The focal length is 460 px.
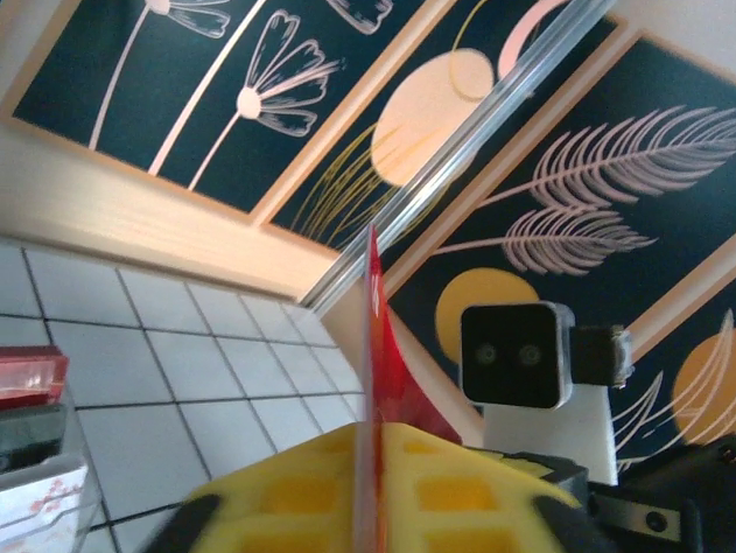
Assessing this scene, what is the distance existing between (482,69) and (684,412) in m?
0.596

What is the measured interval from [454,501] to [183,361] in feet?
1.626

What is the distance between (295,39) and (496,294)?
49.5 centimetres

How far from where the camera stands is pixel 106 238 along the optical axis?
558 millimetres

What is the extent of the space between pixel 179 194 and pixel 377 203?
14.73 inches

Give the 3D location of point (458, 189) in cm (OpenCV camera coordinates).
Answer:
(16.6, -15.9, 84.4)

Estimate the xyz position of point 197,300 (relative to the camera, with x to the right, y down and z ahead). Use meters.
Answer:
(-0.231, 0.032, 0.625)

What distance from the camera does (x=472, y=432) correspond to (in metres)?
0.749

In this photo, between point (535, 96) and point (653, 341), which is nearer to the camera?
point (653, 341)

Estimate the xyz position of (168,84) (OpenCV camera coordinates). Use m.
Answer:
(-0.209, -0.201, 0.480)

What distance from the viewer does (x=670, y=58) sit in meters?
0.700

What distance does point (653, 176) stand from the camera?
0.688 metres

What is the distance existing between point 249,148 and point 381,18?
0.772ft

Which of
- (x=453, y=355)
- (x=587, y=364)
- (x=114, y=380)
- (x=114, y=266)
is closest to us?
(x=587, y=364)

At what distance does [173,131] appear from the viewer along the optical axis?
20.43 inches

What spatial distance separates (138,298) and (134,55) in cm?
26.0

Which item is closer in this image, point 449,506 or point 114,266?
point 449,506

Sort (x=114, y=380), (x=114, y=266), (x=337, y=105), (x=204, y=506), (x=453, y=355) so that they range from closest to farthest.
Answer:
(x=204, y=506)
(x=114, y=380)
(x=114, y=266)
(x=337, y=105)
(x=453, y=355)

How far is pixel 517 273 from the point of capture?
2.526ft

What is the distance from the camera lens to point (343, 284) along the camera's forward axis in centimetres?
90.9

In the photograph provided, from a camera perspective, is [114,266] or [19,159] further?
[114,266]

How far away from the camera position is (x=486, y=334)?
19.1 centimetres

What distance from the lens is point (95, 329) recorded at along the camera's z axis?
451 millimetres
